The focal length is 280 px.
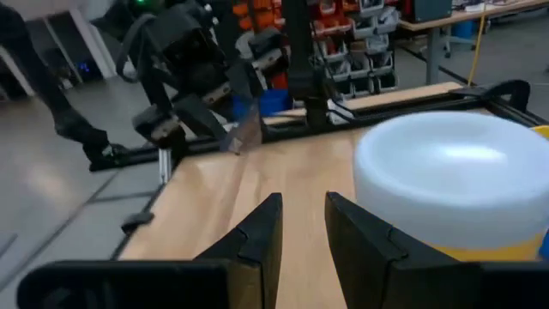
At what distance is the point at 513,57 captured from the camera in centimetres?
282.0

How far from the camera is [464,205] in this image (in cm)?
12.8

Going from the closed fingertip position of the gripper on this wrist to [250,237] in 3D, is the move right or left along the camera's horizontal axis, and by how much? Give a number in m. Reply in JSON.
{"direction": "left", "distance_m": 0.017}

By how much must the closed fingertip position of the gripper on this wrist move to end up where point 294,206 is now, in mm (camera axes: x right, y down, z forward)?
(21, 68, 363)

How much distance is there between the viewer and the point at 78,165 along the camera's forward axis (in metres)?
3.08

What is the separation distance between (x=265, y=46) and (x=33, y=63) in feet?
2.04

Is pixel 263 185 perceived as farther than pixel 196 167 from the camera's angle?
No

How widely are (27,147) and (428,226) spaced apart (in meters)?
5.24

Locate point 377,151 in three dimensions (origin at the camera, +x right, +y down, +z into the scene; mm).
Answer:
(64, -2, 174)

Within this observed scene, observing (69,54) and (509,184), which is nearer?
(509,184)

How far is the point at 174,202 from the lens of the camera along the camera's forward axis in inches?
22.14

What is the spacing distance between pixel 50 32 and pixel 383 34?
505.5 centimetres

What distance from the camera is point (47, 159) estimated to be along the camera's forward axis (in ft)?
11.57

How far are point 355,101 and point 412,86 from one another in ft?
7.69

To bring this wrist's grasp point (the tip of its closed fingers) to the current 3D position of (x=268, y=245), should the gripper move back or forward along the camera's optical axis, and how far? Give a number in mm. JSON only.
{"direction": "back", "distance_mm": 44}

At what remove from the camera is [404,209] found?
0.14m

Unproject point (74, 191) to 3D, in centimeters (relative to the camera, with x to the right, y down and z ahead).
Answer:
(-187.2, 33.8, 254.7)

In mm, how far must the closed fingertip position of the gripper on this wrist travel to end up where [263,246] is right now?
48

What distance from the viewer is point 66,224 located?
212.0 centimetres

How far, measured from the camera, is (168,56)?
0.28 meters

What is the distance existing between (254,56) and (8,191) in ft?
12.47

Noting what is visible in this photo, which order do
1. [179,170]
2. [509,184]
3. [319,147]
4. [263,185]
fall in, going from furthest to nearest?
[179,170] > [319,147] > [263,185] > [509,184]

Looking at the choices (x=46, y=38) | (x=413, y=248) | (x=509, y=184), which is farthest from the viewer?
(x=46, y=38)

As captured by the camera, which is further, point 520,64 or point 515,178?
point 520,64

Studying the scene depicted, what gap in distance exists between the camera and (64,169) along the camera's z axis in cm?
307.4

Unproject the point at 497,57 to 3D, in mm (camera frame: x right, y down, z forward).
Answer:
(2329, -1027, 2897)

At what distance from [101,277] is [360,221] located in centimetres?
6.3
